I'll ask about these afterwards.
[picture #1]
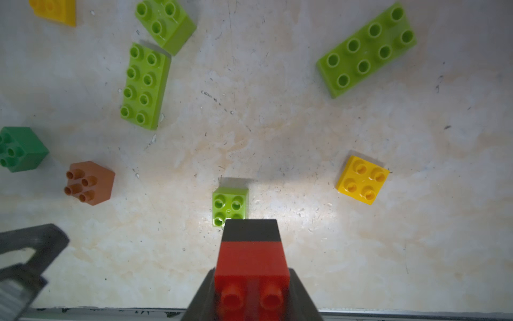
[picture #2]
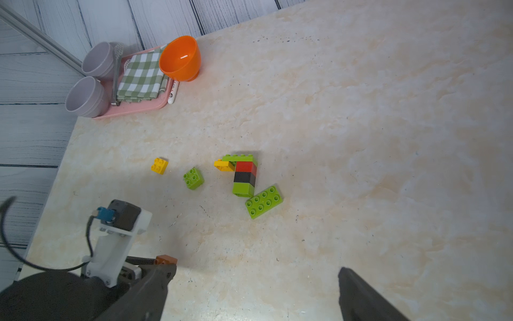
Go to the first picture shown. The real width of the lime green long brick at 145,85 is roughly 4 cm.
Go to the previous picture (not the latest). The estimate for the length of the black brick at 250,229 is 3 cm.
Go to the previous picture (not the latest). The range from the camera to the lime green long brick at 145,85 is 16 cm.
